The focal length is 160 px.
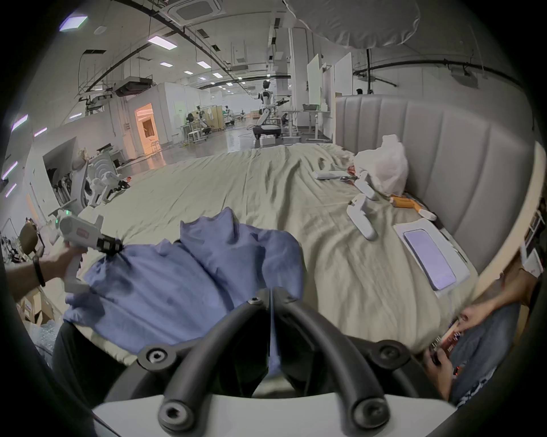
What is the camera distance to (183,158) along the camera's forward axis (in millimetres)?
3396

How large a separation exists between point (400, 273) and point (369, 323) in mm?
126

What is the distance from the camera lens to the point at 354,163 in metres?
0.567

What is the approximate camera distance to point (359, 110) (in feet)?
2.050

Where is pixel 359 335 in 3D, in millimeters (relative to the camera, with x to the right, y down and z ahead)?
(123, 168, 173)

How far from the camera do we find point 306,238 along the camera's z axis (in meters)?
0.340

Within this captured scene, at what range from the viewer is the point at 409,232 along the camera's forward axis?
1.021ft

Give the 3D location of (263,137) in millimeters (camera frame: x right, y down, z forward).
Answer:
(-237, -1819, 3309)

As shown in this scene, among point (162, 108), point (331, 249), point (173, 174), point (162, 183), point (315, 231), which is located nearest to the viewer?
point (331, 249)

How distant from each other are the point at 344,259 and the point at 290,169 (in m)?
0.454

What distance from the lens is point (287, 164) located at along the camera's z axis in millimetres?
700

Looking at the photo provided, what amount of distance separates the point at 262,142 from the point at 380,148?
10.373ft

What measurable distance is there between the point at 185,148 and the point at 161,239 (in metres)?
5.216

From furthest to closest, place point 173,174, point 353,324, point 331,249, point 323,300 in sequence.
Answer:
1. point 173,174
2. point 331,249
3. point 323,300
4. point 353,324

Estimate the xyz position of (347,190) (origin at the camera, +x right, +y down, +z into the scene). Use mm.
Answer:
(245, -95, 497)

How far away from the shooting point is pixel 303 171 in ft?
2.054

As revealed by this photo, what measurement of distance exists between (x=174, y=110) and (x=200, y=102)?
1222 mm

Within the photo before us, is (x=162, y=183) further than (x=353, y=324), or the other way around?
(x=162, y=183)

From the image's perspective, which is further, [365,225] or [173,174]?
[173,174]

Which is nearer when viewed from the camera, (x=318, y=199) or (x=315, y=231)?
(x=315, y=231)

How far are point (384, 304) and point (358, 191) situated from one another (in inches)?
15.08

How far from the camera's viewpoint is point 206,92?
537.3 centimetres

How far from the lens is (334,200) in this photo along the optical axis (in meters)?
0.452
